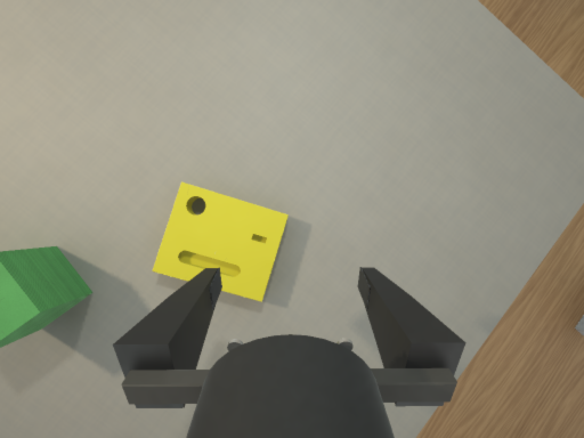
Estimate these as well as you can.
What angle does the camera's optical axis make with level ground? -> 85 degrees
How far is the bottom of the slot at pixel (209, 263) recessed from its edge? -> 0.006 m
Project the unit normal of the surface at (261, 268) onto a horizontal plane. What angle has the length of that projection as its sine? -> 0 degrees
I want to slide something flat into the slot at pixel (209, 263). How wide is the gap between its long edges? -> 0.010 m
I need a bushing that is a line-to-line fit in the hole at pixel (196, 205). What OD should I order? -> 0.015 m
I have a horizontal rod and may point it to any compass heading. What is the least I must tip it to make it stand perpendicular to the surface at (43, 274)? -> 0 degrees
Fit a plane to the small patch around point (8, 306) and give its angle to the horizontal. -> 0 degrees
